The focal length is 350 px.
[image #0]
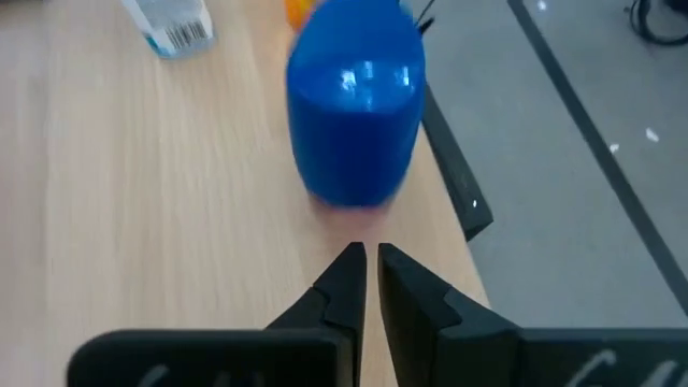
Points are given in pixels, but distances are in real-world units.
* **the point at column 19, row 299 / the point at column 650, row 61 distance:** 1996 millimeters
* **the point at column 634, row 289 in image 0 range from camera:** 1098 millimeters
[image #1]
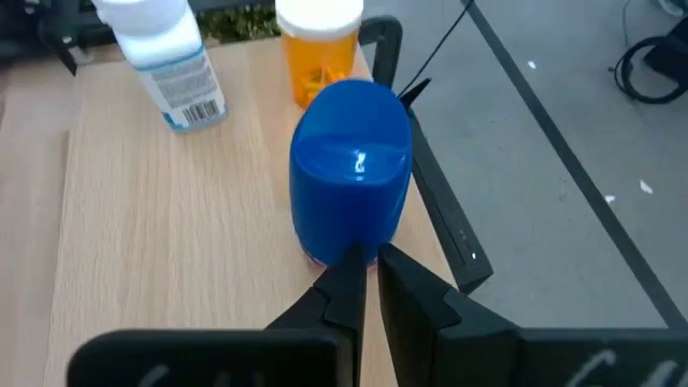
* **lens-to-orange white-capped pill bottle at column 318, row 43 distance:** 177 millimeters
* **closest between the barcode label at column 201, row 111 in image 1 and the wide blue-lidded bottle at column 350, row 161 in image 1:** the wide blue-lidded bottle
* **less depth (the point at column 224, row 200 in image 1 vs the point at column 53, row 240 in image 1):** the point at column 224, row 200 in image 1
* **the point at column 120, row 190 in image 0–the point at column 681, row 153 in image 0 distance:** 1750 millimeters
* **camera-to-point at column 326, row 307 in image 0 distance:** 65 millimeters
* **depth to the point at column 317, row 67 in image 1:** 193 millimeters
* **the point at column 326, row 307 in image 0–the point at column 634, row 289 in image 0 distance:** 1419 millimeters
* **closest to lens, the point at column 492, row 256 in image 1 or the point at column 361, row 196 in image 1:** the point at column 361, row 196 in image 1
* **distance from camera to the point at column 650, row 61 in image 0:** 1408 millimeters
